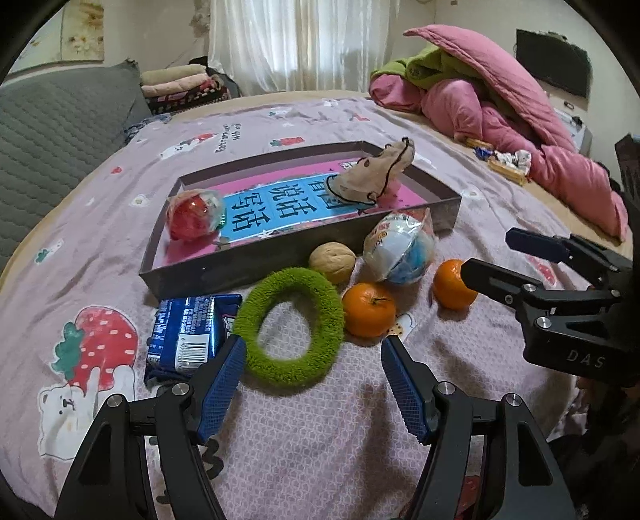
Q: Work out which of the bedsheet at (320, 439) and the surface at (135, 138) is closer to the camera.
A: The bedsheet at (320, 439) is nearer the lens.
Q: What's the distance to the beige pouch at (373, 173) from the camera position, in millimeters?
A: The depth is 215 millimeters.
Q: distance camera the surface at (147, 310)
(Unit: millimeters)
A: Approximately 165 millimeters.
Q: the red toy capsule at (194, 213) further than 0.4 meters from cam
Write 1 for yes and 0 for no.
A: 0
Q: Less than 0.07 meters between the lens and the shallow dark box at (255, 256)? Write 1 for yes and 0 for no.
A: 0
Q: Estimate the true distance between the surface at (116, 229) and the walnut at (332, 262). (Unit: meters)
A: 0.308 meters or so.
